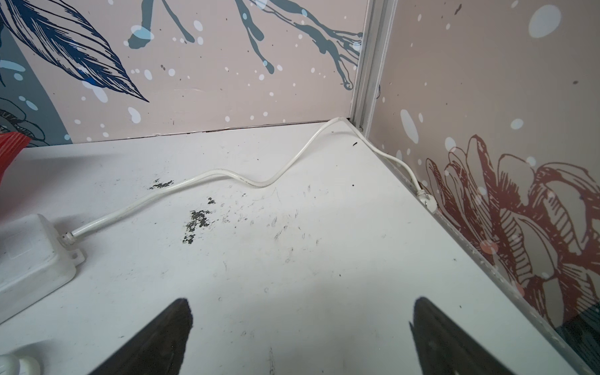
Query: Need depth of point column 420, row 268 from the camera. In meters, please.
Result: 0.229 m
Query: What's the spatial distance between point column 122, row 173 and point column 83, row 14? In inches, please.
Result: 9.1 in
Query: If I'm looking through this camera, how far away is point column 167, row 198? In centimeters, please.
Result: 28.9 cm
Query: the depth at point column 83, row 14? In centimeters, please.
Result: 32.7 cm
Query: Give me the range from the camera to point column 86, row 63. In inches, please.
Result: 14.1 in
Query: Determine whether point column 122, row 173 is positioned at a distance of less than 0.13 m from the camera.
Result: no
